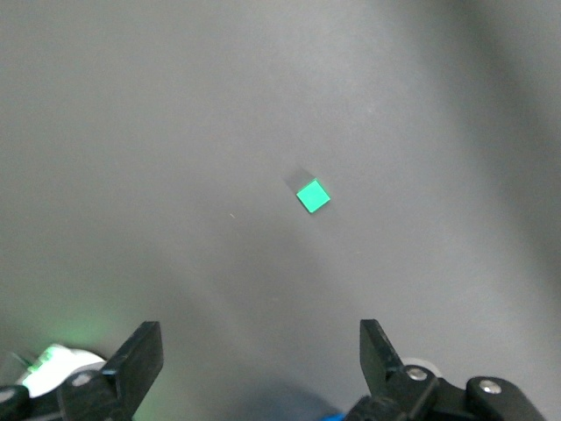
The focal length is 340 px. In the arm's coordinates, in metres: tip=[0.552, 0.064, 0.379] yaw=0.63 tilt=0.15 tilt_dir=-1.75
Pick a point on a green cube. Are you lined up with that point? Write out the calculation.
Green cube: pixel (312, 195)
Going straight down, the gripper lands at: (302, 207)
Offset right in the image ≈ 0.016 m
Offset up in the image ≈ 0.020 m
Image right, in the arm's axes = (cos(yaw), sin(yaw)) = (cos(0.63), sin(0.63)) = (0.808, 0.589)
Image up, in the arm's axes = (-sin(yaw), cos(yaw)) = (-0.589, 0.808)
Move = offset right * image right + offset up * image up = 0.016 * (0.808, 0.589) + 0.020 * (-0.589, 0.808) = (0.001, 0.026) m
New position = tip + move = (0.552, 0.064) + (0.001, 0.026) = (0.553, 0.090) m
Length of the move = sqrt(0.001^2 + 0.026^2) = 0.026 m
Lined up (within 0.02 m)? 0.026 >= 0.02, so no
